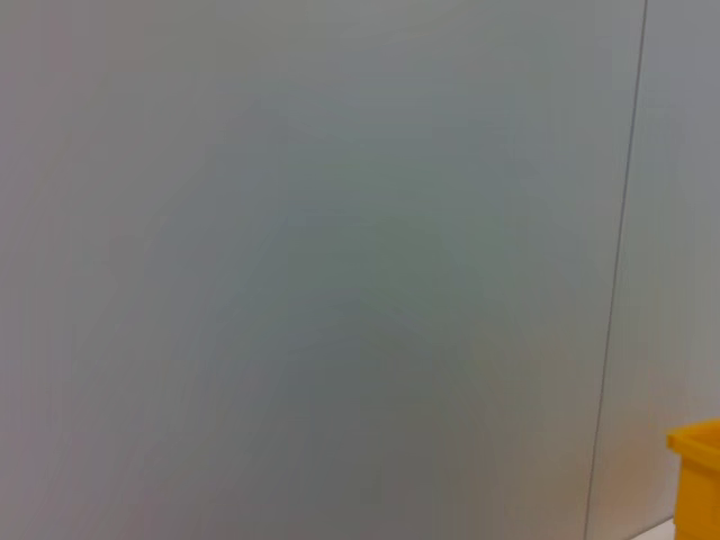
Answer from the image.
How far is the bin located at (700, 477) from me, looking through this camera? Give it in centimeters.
About 41.1 centimeters
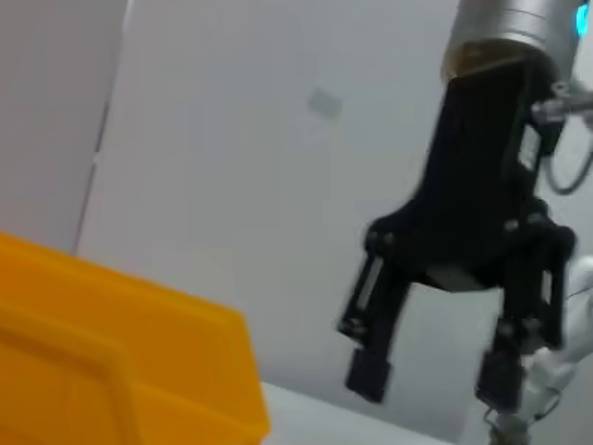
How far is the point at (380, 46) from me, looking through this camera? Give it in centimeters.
About 82.7 centimeters
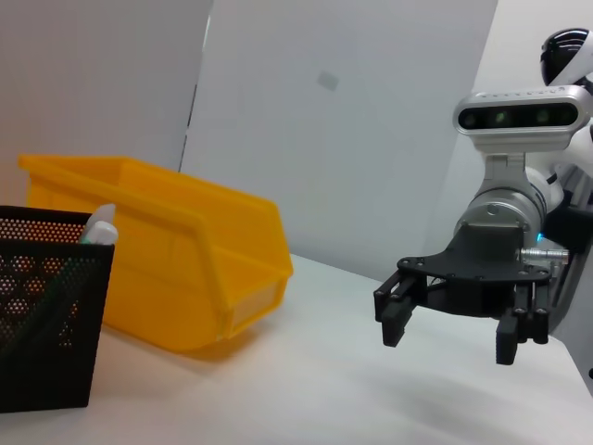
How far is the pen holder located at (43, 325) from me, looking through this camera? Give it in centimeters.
About 33.7 centimeters
